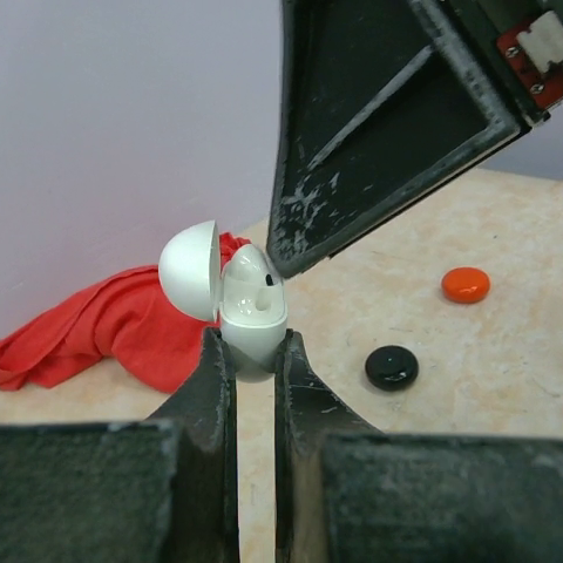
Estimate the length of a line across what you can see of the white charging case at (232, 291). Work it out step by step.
True size ≈ 4.3 cm
Edges: (171, 238), (284, 336)
Apparent size = √((284 − 171)² + (336 − 238)²) = 150 px
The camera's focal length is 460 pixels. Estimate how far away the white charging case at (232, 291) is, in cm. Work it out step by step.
Distance from the camera = focal length × true size ÷ apparent size = 460 × 4.3 ÷ 150 = 13.2 cm
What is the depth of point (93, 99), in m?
0.59
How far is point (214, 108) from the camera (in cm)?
68.1
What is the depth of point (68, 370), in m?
0.56
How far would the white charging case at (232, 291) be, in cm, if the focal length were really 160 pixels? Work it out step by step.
Distance from the camera = focal length × true size ÷ apparent size = 160 × 4.3 ÷ 150 = 4.6 cm
